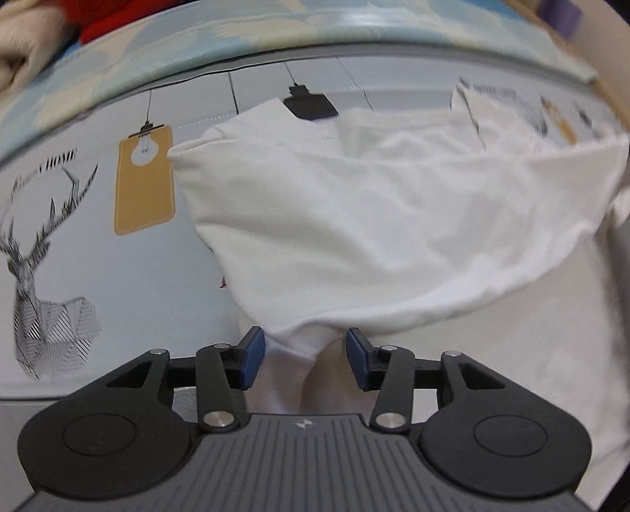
<question>The surface at <300, 476> and the small white shirt seen at <354, 205>: which is further from the camera?
1: the surface at <300, 476>
2: the small white shirt seen at <354, 205></question>
<answer>2</answer>
<question>Range to the surface at <527, 242>?
1: 21.5 centimeters
2: 33.8 centimeters
3: 13.7 centimeters</question>
<answer>1</answer>
<question>Compute the depth of the surface at <155, 159> in camera coordinates.
1: 22.7 centimeters
2: 34.5 centimeters</question>
<answer>1</answer>
<question>How far into the scene is the printed sheet seen at <118, 295>, counting from the camera?
1: 34.2 centimeters
2: 18.6 centimeters
3: 62.8 centimeters</question>
<answer>2</answer>
<question>the surface at <76, 214> further from lens than the surface at <257, 397>
1: Yes
2: No</question>
<answer>1</answer>
<question>Say how far the printed sheet seen at <118, 295> is from the small white shirt seen at <354, 205>.
1: 27.5 centimeters
2: 18.9 centimeters</question>
<answer>2</answer>
